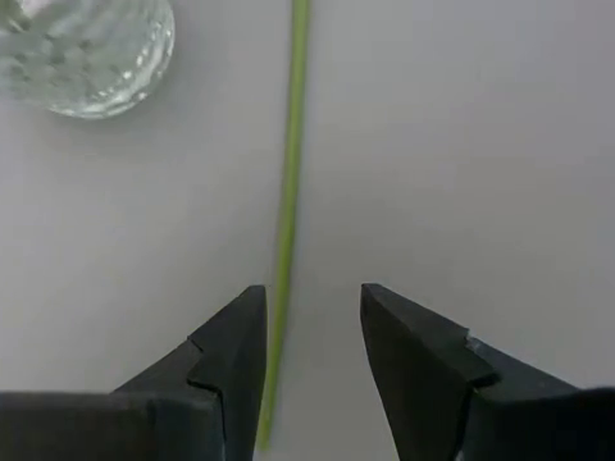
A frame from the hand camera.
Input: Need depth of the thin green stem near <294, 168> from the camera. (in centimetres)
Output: 14.5cm
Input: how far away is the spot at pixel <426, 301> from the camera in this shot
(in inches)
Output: 6.0in
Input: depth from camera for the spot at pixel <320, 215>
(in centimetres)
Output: 14.7cm
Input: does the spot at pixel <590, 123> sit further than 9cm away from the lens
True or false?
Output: true
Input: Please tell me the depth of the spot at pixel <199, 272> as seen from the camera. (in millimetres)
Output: 143mm
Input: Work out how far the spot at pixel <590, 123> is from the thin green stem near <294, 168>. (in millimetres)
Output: 106mm
